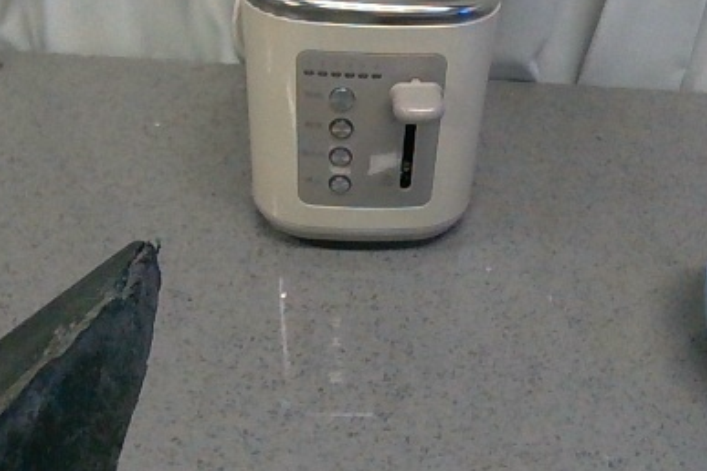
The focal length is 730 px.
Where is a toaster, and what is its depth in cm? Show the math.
Location: (369, 0)
Edges: (245, 52), (489, 70)
Span in the image = √((489 - 245)² + (70 - 52)²) = 245 px
Physical span ≈ 14.3 cm
Distance from the camera = focal length × physical span / span in the image = 730 × 14.3 / 245 = 42.6 cm
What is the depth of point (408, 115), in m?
0.393
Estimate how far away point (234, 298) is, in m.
0.453
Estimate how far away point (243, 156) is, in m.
0.579
